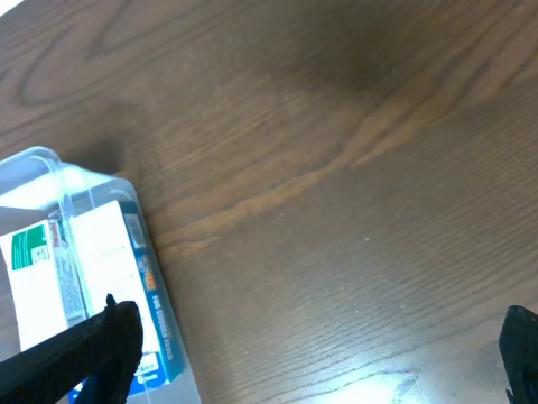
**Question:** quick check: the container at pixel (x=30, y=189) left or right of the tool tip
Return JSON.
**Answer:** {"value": "left"}

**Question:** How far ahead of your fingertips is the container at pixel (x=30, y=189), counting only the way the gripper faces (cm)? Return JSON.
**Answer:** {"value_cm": 22.4}

